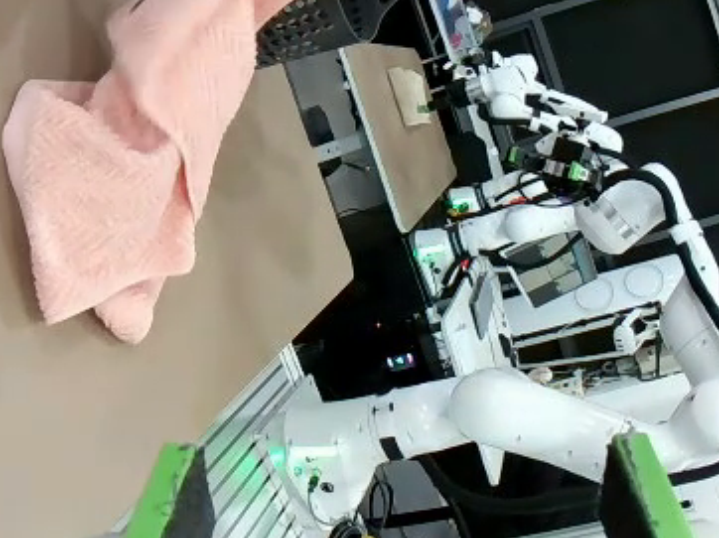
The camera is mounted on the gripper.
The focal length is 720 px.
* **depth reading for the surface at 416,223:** 218.2 centimetres
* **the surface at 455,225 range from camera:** 217.2 centimetres
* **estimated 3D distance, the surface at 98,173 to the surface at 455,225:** 165.8 centimetres
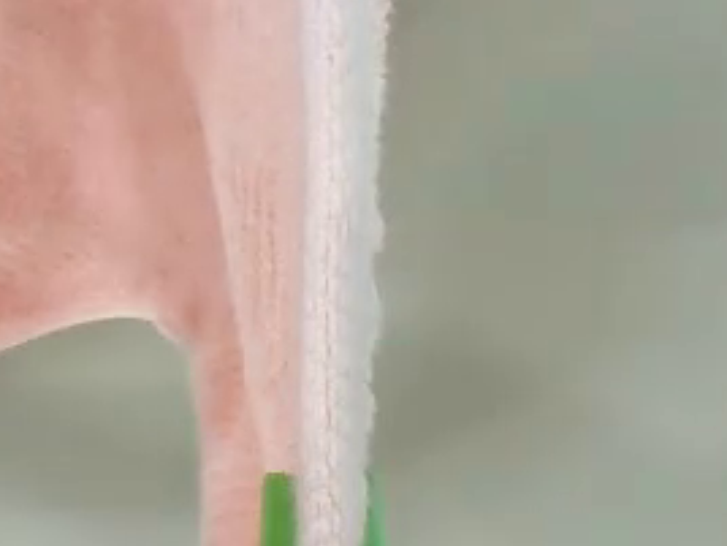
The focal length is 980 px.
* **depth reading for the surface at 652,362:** 51.8 centimetres
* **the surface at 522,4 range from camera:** 46.6 centimetres
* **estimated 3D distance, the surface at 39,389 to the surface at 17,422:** 2.6 centimetres
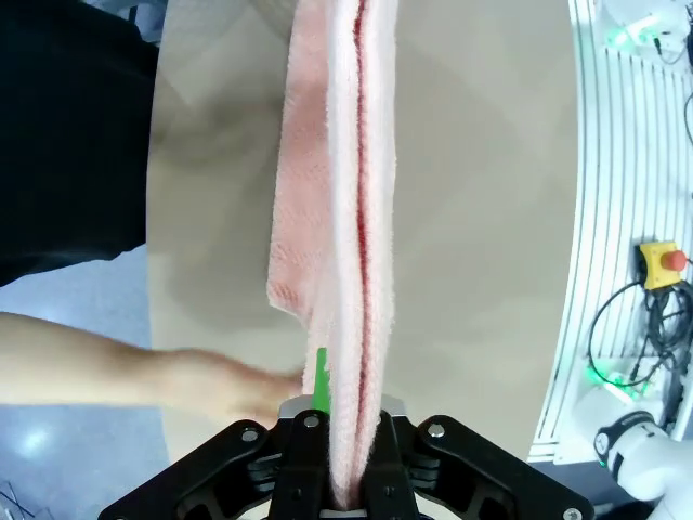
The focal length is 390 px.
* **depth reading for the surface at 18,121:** 27.5 centimetres
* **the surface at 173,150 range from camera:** 49.9 centimetres
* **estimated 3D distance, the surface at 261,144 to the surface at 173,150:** 13.1 centimetres
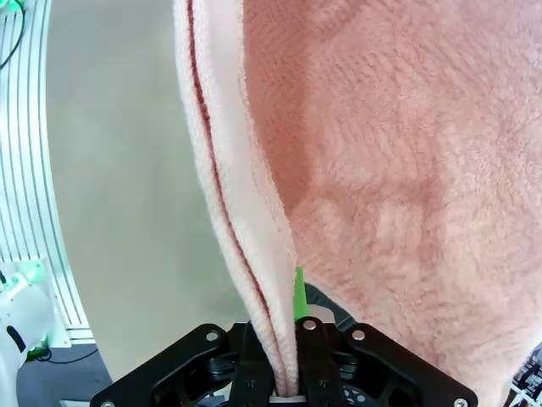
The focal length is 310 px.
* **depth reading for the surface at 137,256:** 47.7 centimetres
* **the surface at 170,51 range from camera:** 42.1 centimetres
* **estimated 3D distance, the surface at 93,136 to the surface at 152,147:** 10.2 centimetres
